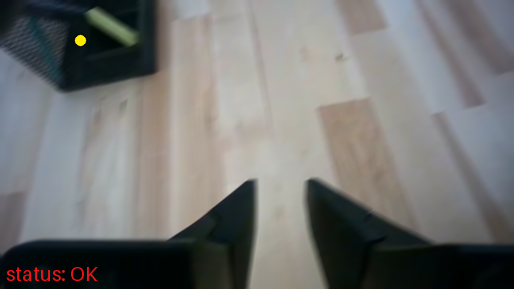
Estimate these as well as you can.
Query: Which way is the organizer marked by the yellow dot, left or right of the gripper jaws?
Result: left
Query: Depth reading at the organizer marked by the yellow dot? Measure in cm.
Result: 23.7
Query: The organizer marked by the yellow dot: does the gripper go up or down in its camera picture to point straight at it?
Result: up
